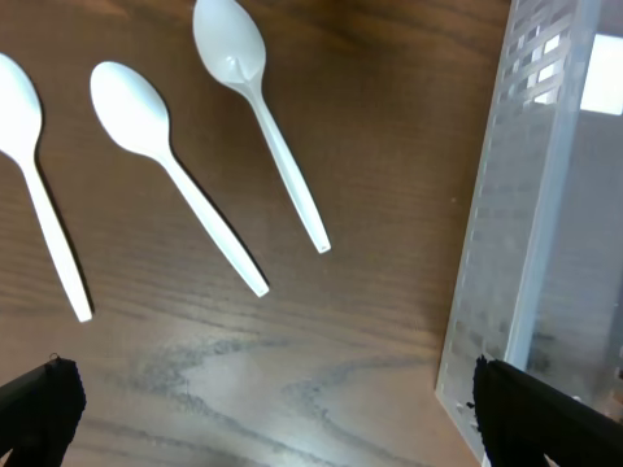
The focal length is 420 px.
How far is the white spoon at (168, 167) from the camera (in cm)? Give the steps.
Actual size ~ 15.6 cm
Edges: (100, 64), (245, 282)
Apparent size = sqrt((245 - 100)**2 + (282 - 64)**2) = 262 px
Distance = focal length * actual size / apparent size = 420 * 15.6 / 262 = 25.0 cm
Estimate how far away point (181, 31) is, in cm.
24.8
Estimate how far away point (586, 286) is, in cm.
26.0
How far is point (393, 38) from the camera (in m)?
0.25
